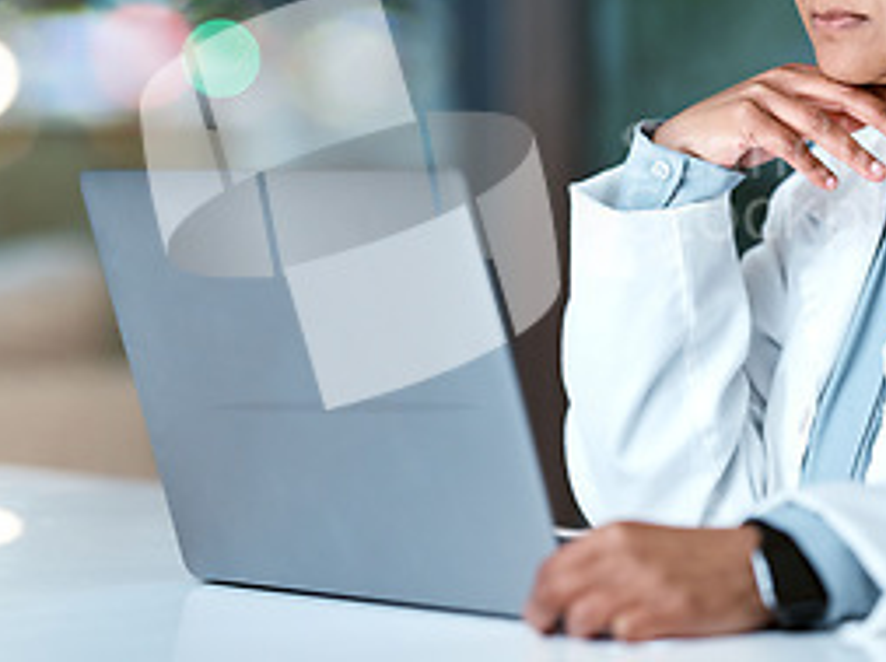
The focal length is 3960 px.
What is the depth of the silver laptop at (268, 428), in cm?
187.3
